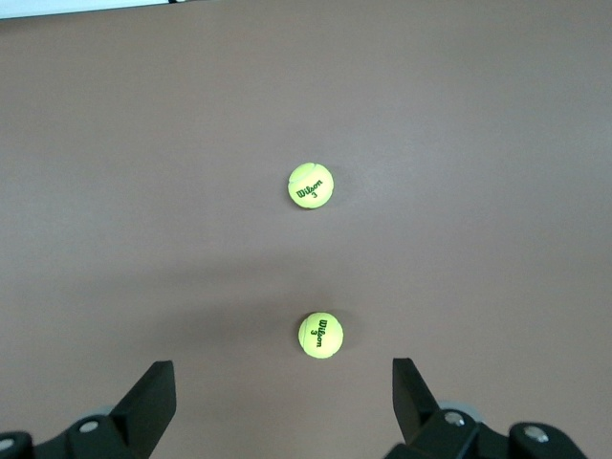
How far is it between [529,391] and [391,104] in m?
0.53

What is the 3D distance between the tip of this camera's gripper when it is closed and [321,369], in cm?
48.2

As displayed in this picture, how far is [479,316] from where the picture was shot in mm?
607

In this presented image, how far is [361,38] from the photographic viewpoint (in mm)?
584

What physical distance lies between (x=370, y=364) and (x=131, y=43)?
0.65m

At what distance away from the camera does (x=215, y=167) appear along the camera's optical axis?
1.953 feet

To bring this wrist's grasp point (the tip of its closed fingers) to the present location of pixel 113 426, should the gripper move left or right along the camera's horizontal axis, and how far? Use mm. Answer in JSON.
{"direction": "left", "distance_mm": 46}

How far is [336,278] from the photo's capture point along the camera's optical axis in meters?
0.60

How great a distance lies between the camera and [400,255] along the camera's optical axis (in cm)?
60.2

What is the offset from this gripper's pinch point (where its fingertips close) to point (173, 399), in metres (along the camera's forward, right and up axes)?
(-0.015, -0.044, -0.009)

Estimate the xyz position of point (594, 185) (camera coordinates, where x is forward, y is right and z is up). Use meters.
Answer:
(0.595, 0.464, 0.073)

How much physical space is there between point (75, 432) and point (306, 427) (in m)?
0.59

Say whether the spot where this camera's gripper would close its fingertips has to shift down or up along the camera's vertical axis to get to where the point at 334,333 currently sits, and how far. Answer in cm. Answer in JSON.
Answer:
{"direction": "down", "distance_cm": 9.2}

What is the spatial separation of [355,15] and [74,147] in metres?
0.50

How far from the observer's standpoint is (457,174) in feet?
1.95

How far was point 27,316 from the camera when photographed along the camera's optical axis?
609 mm

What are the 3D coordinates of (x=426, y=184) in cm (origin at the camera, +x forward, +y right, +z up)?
(59.6, 18.9, 7.6)

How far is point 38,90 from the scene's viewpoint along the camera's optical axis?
1.935 feet

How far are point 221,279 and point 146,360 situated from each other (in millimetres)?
186

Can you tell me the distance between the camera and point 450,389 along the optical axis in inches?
24.14

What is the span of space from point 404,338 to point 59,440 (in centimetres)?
56.9

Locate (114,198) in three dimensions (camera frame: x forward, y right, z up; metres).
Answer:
(0.598, -0.316, 0.053)
